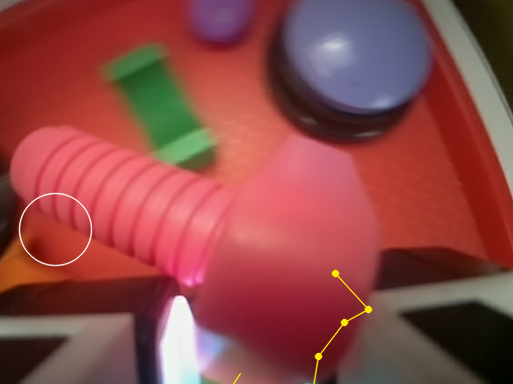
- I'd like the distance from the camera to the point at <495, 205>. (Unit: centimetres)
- Approximately 16.4 cm.
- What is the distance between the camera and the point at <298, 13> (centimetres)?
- 14.2 cm or so.
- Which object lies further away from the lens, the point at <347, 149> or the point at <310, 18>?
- The point at <347, 149> is deeper.
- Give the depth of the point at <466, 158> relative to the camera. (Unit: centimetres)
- About 16.9 cm from the camera.
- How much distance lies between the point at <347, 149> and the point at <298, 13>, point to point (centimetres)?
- About 7.6 cm apart.
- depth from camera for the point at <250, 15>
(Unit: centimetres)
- Roughly 16.3 cm.
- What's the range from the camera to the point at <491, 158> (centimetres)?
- It's 16.2 cm away.
